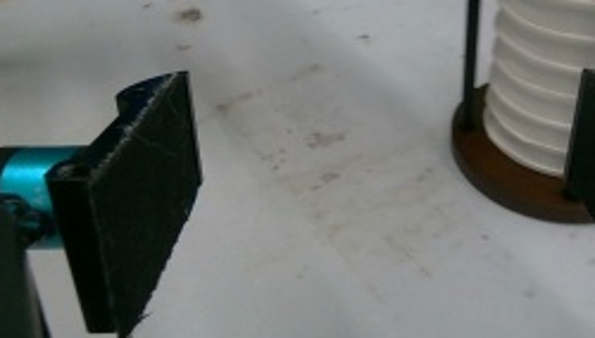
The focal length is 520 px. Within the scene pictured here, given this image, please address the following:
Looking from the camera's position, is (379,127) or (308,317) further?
(379,127)

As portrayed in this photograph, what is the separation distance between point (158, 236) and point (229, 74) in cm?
28.0

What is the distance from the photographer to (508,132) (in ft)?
0.774

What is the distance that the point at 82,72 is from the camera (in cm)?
39.0

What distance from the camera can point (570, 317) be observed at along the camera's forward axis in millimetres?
194

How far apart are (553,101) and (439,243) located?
0.079 m

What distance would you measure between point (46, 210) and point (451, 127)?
241 mm

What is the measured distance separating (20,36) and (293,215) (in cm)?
33.4

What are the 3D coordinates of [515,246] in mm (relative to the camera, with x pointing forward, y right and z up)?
(221, 95, -34)

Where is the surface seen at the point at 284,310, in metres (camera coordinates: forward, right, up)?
(0.217, -0.005, -0.057)

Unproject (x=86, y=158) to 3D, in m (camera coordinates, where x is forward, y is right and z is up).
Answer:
(0.076, -0.029, 0.002)

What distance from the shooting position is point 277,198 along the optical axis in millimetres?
264

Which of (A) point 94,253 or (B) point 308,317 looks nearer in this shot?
(A) point 94,253

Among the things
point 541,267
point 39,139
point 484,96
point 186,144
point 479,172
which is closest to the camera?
point 186,144

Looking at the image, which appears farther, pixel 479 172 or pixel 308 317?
pixel 479 172

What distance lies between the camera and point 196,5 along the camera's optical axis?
0.450 meters

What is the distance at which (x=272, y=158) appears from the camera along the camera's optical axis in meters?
0.288

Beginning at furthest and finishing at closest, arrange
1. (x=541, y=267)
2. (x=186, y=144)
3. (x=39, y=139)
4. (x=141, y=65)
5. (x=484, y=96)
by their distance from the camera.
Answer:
(x=141, y=65) > (x=39, y=139) > (x=484, y=96) > (x=541, y=267) > (x=186, y=144)

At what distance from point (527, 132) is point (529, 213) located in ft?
0.121

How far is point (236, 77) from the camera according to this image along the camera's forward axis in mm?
354

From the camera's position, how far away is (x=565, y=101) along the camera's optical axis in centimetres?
20.2

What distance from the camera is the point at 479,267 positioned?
0.216 metres
